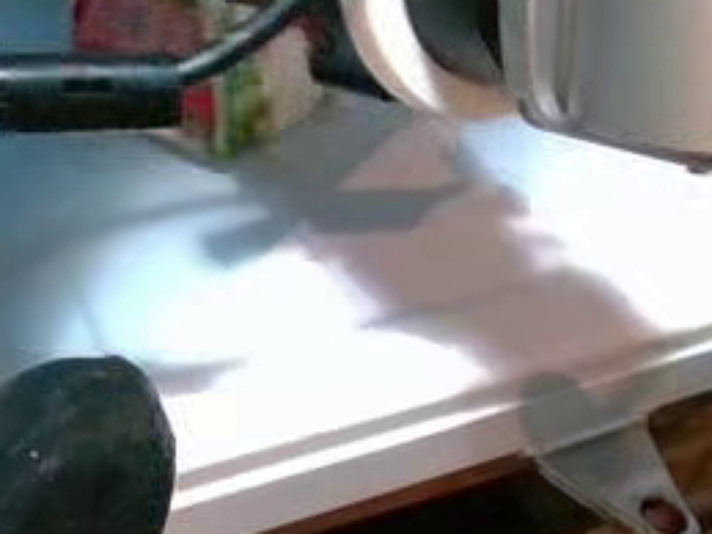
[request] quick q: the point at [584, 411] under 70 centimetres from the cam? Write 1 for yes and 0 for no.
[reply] 1
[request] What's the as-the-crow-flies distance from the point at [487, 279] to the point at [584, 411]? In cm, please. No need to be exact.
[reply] 5
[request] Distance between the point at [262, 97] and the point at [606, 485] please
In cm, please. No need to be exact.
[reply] 16
